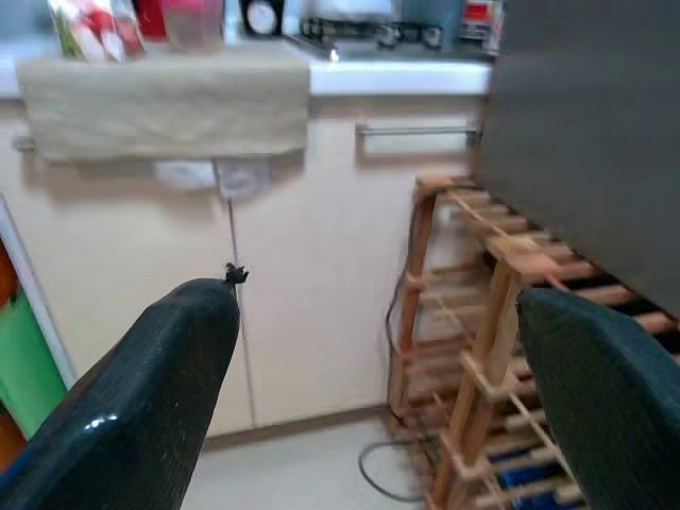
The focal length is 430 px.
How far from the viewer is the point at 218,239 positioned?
657mm

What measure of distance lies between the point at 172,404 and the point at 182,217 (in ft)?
1.960

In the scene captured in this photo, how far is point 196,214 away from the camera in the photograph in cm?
62.6

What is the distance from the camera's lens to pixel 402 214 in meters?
0.721

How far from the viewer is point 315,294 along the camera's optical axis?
2.502 feet

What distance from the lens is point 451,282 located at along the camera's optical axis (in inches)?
30.97

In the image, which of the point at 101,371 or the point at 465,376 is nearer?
the point at 101,371

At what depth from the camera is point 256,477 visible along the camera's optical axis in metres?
0.896

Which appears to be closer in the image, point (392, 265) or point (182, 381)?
point (182, 381)

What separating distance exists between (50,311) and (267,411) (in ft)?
1.433

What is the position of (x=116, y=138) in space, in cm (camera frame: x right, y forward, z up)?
(-27.4, 52.1, 14.1)

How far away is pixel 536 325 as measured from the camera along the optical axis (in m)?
0.094

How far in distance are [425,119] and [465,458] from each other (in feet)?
1.714

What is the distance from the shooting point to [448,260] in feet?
2.592

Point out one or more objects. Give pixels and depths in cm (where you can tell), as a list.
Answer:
- cream cabinets (308, 265): 72.5 cm
- slim metal handle (414, 131): 64.6 cm
- beige towel (169, 101): 52.0 cm
- black cable (362, 468)

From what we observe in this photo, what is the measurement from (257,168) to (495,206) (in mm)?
336

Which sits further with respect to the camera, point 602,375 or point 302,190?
point 302,190

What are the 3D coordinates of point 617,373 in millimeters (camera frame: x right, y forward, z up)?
(43, 67, -18)
